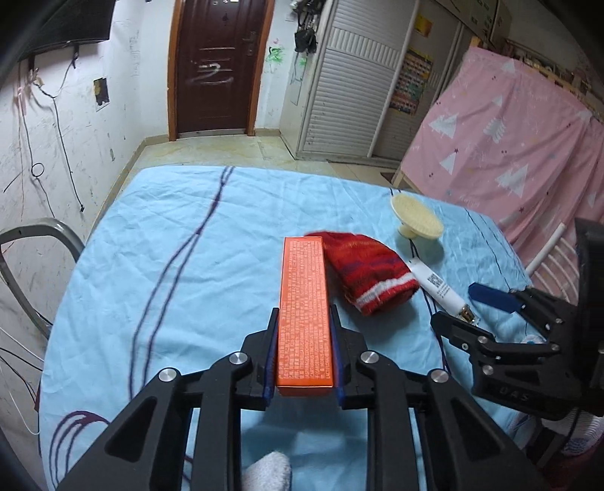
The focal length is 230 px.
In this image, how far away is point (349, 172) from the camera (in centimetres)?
197.0

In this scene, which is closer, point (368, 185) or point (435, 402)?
point (435, 402)

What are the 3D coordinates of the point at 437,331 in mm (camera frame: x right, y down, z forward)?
(103, 56, 150)

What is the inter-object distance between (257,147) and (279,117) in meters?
0.51

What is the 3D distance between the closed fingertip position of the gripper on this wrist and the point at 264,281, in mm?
45

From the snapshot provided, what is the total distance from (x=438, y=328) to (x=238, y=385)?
0.491 ft

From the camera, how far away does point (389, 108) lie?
68.88 inches

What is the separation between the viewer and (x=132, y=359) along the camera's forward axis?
10.1cm

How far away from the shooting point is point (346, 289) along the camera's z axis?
144 millimetres

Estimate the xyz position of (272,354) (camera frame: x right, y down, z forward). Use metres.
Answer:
(-0.012, 0.038, 0.085)

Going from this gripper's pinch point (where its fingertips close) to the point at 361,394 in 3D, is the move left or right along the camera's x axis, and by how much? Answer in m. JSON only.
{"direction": "right", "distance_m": 0.019}

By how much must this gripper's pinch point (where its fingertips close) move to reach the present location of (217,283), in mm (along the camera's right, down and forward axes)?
(-59, -17, 21)

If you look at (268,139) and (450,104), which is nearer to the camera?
(450,104)

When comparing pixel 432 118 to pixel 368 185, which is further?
pixel 432 118

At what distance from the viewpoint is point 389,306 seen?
0.15 m

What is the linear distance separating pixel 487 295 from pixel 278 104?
8.125 ft

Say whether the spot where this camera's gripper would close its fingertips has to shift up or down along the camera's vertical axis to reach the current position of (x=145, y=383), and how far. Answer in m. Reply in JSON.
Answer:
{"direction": "down", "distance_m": 0.036}

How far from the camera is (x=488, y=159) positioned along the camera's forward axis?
982 millimetres

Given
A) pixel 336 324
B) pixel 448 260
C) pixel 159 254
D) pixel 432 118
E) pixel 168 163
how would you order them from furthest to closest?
1. pixel 168 163
2. pixel 432 118
3. pixel 448 260
4. pixel 159 254
5. pixel 336 324

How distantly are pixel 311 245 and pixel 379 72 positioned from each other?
209.8 centimetres

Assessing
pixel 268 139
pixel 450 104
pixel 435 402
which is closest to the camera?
pixel 435 402

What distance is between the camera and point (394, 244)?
8.58 inches

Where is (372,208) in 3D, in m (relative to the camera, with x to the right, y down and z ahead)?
(0.079, -0.056, 0.252)

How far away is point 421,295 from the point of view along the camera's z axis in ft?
0.59

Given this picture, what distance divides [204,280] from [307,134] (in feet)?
6.37

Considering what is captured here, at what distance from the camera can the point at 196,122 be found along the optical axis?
1.90m

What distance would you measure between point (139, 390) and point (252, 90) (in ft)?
8.05
